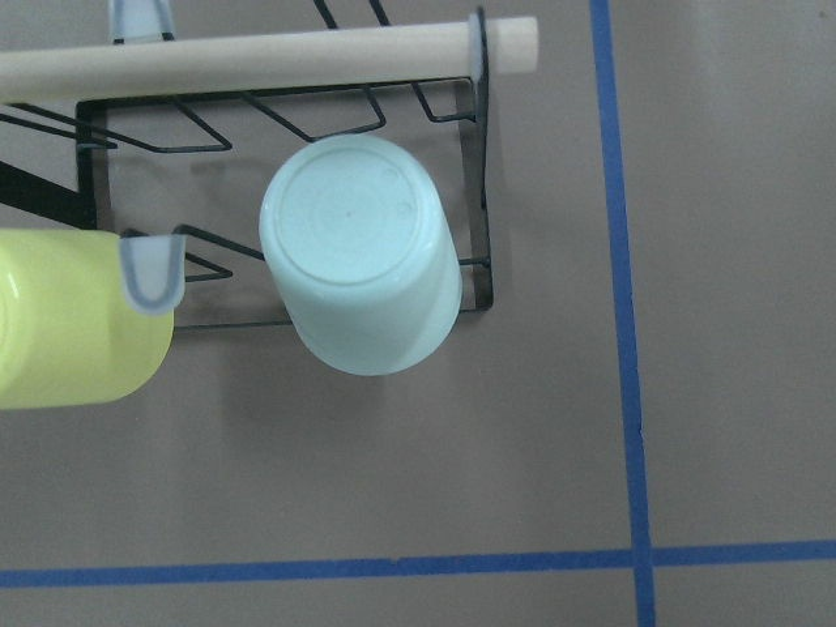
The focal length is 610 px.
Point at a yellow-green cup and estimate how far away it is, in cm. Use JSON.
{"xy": [65, 320], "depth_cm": 20.5}
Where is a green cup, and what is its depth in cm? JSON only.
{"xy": [367, 268], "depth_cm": 18.5}
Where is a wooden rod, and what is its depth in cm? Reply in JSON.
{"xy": [263, 59], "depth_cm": 17.2}
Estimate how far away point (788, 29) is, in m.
0.331
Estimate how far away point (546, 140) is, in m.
0.339
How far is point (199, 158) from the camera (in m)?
0.354
